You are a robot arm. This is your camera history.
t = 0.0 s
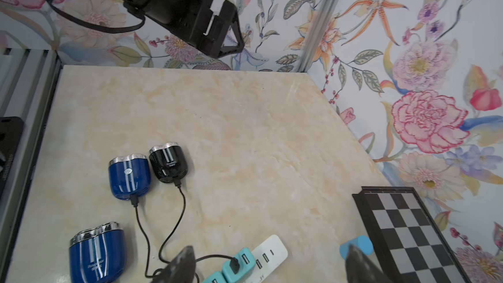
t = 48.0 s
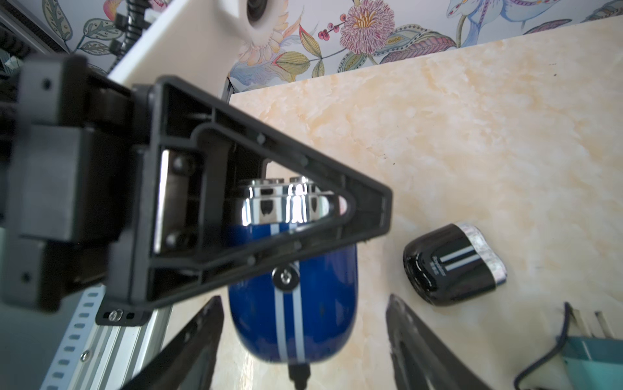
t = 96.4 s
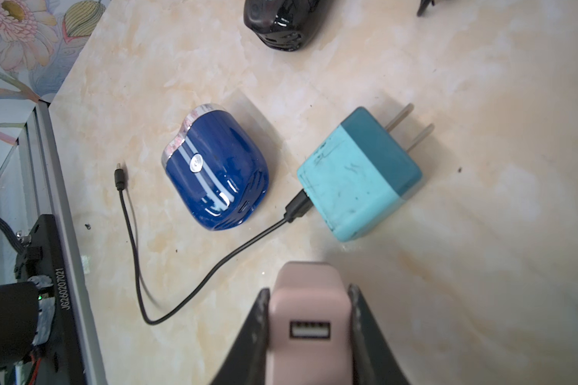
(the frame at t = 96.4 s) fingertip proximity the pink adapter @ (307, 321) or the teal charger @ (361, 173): pink adapter
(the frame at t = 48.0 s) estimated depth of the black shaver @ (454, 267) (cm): 18
